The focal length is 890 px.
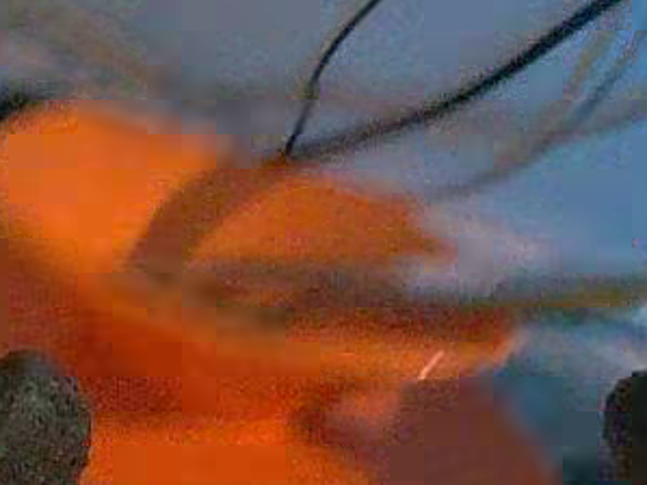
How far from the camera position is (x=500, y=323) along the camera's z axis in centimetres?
29.4

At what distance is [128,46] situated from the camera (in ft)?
1.603

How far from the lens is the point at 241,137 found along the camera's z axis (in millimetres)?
482

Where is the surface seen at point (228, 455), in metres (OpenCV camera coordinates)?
(-0.029, 0.066, 0.264)

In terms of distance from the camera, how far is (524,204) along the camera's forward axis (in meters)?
0.476

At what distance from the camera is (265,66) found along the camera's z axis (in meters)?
0.473

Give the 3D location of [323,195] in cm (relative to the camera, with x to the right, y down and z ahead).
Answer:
(0.0, -1.9, 38.1)

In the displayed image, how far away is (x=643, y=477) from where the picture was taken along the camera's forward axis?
0.096m

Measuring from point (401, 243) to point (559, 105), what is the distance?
0.139 metres

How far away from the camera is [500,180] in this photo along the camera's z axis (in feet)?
1.553

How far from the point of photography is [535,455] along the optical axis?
30.9 centimetres

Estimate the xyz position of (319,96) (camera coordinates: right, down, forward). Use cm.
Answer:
(-0.3, -7.5, 47.0)

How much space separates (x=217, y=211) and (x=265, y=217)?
0.067ft

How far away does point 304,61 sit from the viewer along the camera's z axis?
1.533ft
